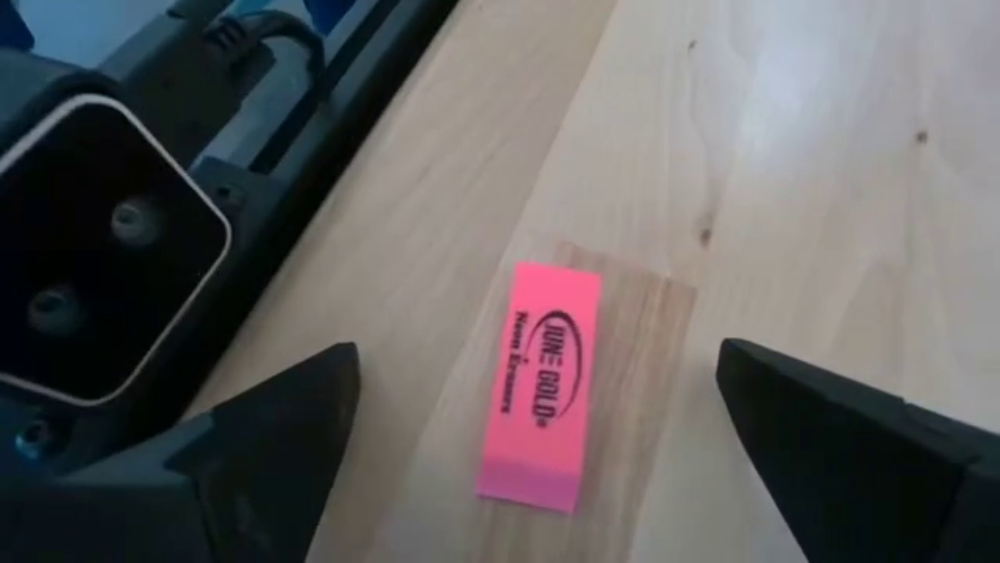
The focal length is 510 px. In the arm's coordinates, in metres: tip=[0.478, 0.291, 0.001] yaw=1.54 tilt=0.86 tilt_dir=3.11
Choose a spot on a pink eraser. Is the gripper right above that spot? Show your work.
Pink eraser: at (542, 383)
Where the gripper would land: (546, 367)
Gap right in the picture ≈ -0.001 m
Gap up in the picture ≈ -0.005 m
Picture right, in the arm's axes = (cos(yaw), sin(yaw)) = (cos(1.54), sin(1.54)) = (0.031, 1.000)
Picture up, in the arm's axes = (-sin(yaw), cos(yaw)) = (-1.000, 0.031)
Move = gap right × picture right + gap up × picture up = -0.001 × (0.031, 1.000) + (-0.005) × (-1.000, 0.031) = (0.005, -0.001) m
New position = tip + move = (0.478, 0.291) + (0.005, -0.001) = (0.483, 0.290) m
Length of the move = √(0.005² + (-0.001)²) = 0.005 m
Lined up (within 0.02 m)? 0.005 < 0.02, so yes
